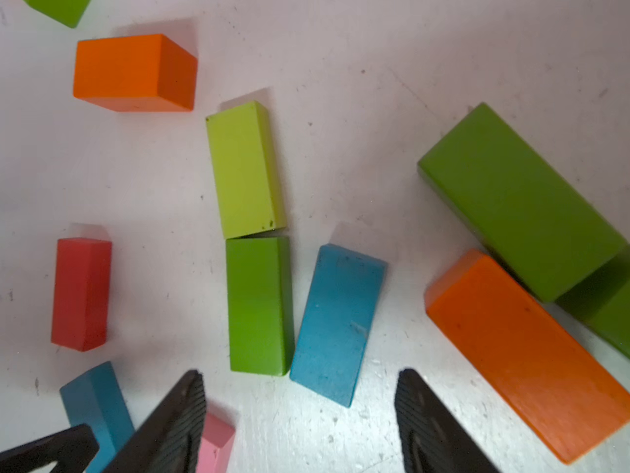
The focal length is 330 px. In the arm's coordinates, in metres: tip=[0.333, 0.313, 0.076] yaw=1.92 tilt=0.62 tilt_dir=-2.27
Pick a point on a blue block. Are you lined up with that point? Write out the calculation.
Blue block: at (338, 323)
Where the gripper would land if lowered straight down: (346, 331)
Error right in the picture ~ -0.004 m
Error up in the picture ~ 0.004 m
Picture right, in the arm's axes = (cos(yaw), sin(yaw)) = (cos(1.92), sin(1.92)) = (-0.342, 0.940)
Picture up, in the arm's axes = (-sin(yaw), cos(yaw)) = (-0.940, -0.342)
Move = error right * picture right + error up * picture up = -0.004 * (-0.342, 0.940) + 0.004 * (-0.940, -0.342) = (-0.002, -0.005) m
New position = tip + move = (0.333, 0.313) + (-0.002, -0.005) = (0.331, 0.308) m
Distance to move = sqrt((-0.002)**2 + (-0.005)**2) = 0.005 m
Lined up (within 0.02 m)? 0.005 < 0.02, so yes
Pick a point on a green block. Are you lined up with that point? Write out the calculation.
Green block: at (260, 307)
Where the gripper would land if lowered straight down: (346, 331)
Error right in the picture ~ -0.041 m
Error up in the picture ~ 0.007 m
Picture right, in the arm's axes = (cos(yaw), sin(yaw)) = (cos(1.92), sin(1.92)) = (-0.342, 0.940)
Picture up, in the arm's axes = (-sin(yaw), cos(yaw)) = (-0.940, -0.342)
Move = error right * picture right + error up * picture up = -0.041 * (-0.342, 0.940) + 0.007 * (-0.940, -0.342) = (0.007, -0.041) m
New position = tip + move = (0.333, 0.313) + (0.007, -0.041) = (0.340, 0.272) m
Distance to move = sqrt(0.007**2 + (-0.041)**2) = 0.042 m
Lined up (within 0.02 m)? 0.042 >= 0.02, so no
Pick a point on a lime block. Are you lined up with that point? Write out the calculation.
Lime block: at (245, 171)
Where the gripper would land if lowered straight down: (346, 331)
Error right in the picture ~ -0.049 m
Error up in the picture ~ 0.068 m
Picture right, in the arm's axes = (cos(yaw), sin(yaw)) = (cos(1.92), sin(1.92)) = (-0.342, 0.940)
Picture up, in the arm's axes = (-sin(yaw), cos(yaw)) = (-0.940, -0.342)
Move = error right * picture right + error up * picture up = -0.049 * (-0.342, 0.940) + 0.068 * (-0.940, -0.342) = (-0.047, -0.069) m
New position = tip + move = (0.333, 0.313) + (-0.047, -0.069) = (0.286, 0.244) m
Distance to move = sqrt((-0.047)**2 + (-0.069)**2) = 0.083 m
Lined up (within 0.02 m)? 0.083 >= 0.02, so no
